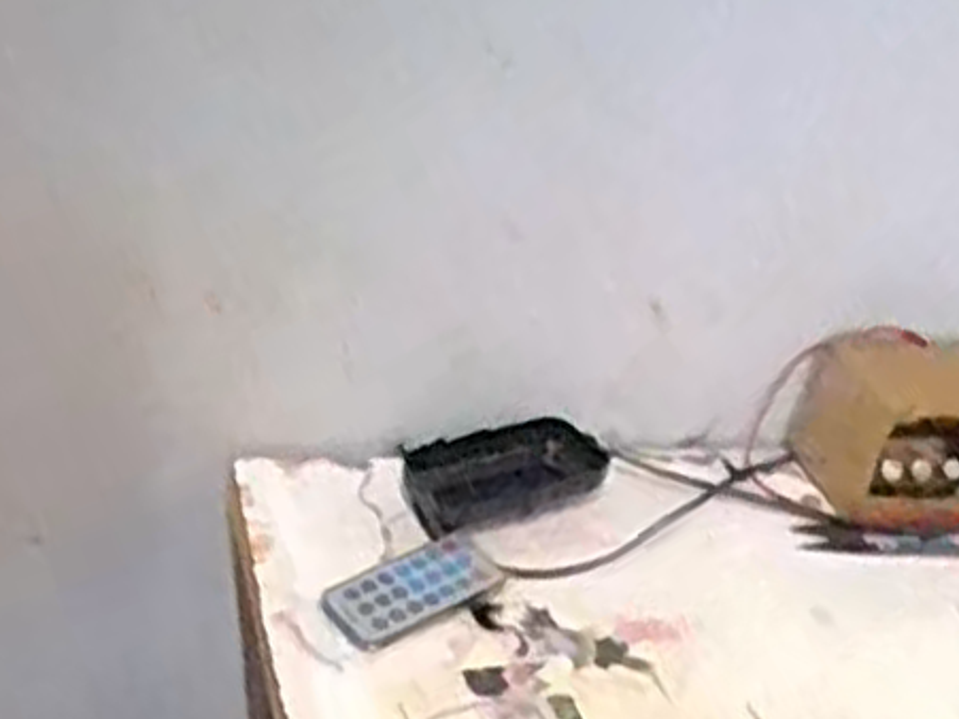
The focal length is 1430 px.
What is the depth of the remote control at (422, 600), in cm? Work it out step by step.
Opposite edges: (333, 627), (485, 553)
Physical span across the line of sight ≈ 8.0 cm
Span in the image = √((485 − 333)² + (627 − 553)²) = 169 px
Depth = focal length × physical span / span in the image = 1430 × 8.0 / 169 = 67.7 cm
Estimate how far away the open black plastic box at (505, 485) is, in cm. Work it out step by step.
Opposite edges: (405, 497), (607, 450)
Physical span across the line of sight ≈ 11.0 cm
Span in the image = √((607 − 405)² + (497 − 450)²) = 207 px
Depth = focal length × physical span / span in the image = 1430 × 11.0 / 207 = 76.0 cm
